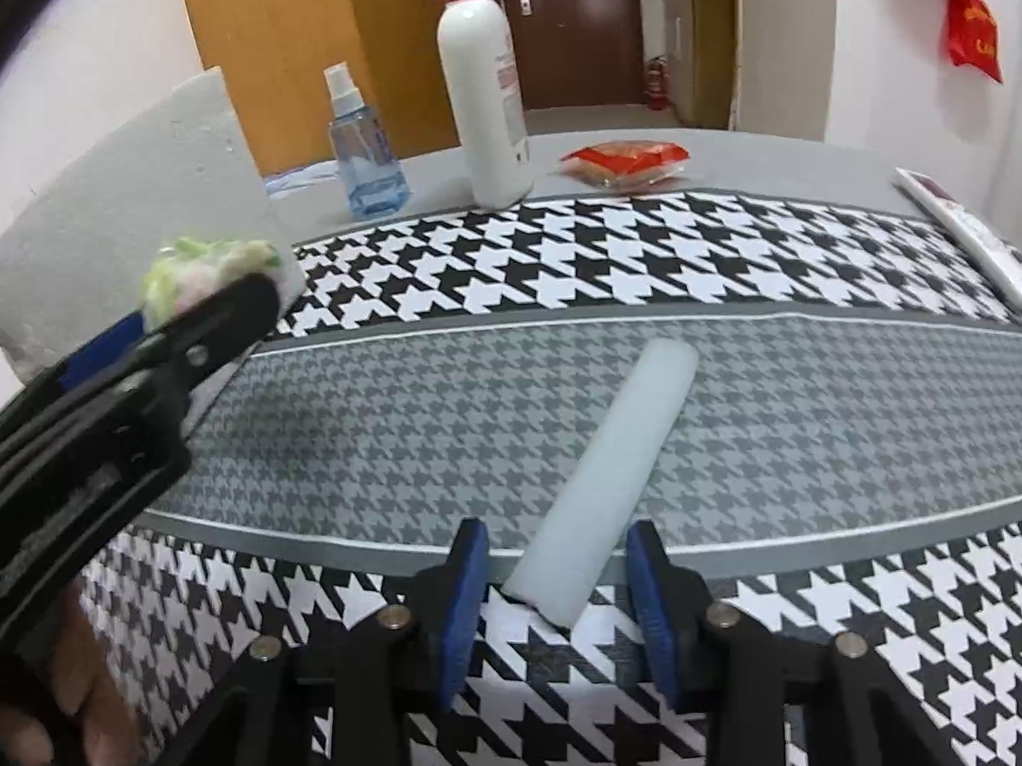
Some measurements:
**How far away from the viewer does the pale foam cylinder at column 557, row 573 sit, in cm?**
It's roughly 12.1 centimeters from the lens.

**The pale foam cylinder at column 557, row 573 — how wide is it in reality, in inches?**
Around 0.9 inches, I'd say.

